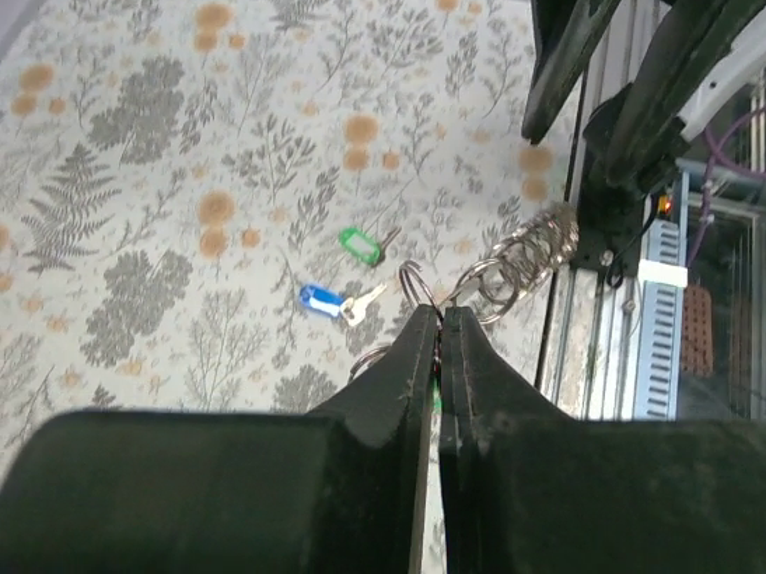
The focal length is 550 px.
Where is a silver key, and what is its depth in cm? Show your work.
Position in the image: (354, 305)
Edges: (344, 317), (387, 285)
Size in pixels = √((387 - 344)² + (317 - 285)²) = 54 px
Real size ≈ 5.3 cm
Distance = focal length × real size / size in pixels = 550 × 5.3 / 54 = 54.0 cm
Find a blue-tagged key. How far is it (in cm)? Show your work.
Position in the image: (317, 298)
Edges: (300, 291), (341, 309)
Size in pixels = √((341 - 300)² + (309 - 291)²) = 45 px
Real size ≈ 4.5 cm
Distance = focal length × real size / size in pixels = 550 × 4.5 / 45 = 55.0 cm
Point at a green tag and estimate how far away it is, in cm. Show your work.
Position in the image: (354, 240)
Edges: (342, 232), (377, 258)
Size in pixels = √((377 - 342)² + (258 - 232)²) = 44 px
Real size ≈ 4.7 cm
Distance = focal length × real size / size in pixels = 550 × 4.7 / 44 = 58.8 cm
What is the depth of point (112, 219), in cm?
58.0
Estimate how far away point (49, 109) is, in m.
0.634
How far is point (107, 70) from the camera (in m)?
0.657
